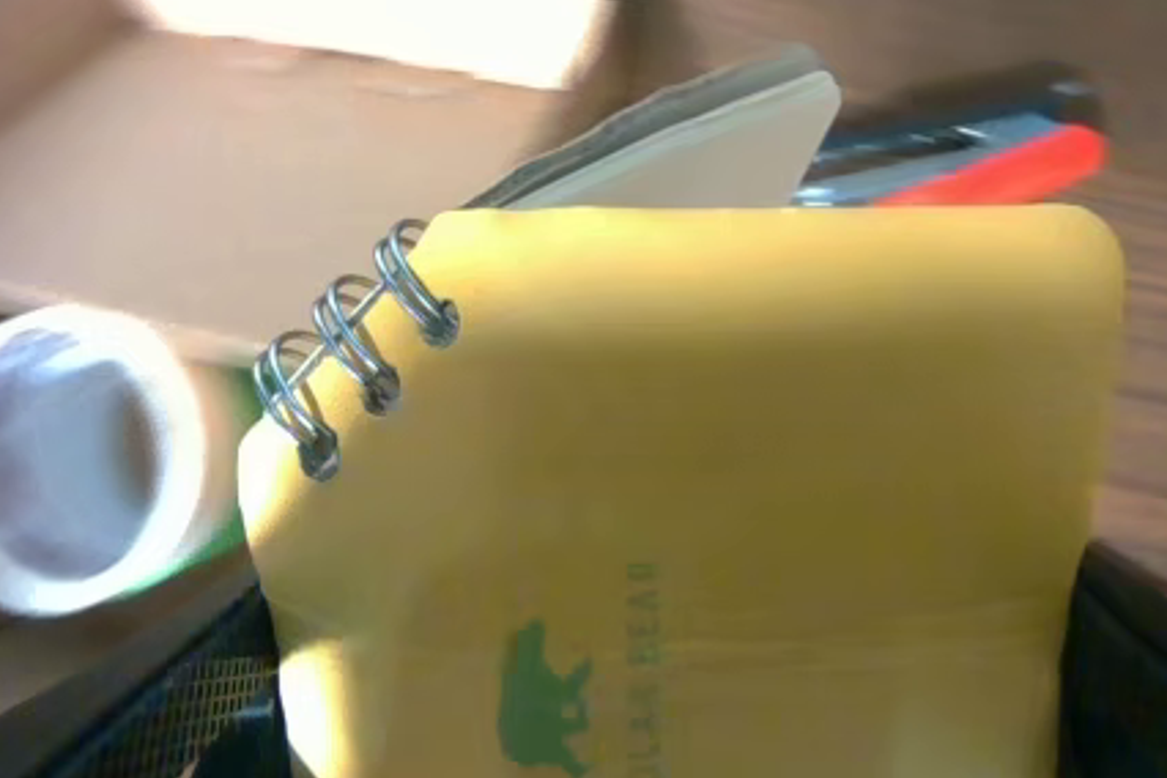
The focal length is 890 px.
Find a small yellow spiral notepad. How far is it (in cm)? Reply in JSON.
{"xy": [683, 549], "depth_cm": 8.3}
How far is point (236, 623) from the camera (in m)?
0.075
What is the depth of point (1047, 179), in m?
0.277
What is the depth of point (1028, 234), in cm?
8.1
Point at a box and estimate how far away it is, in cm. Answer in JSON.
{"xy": [141, 138], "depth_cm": 29.2}
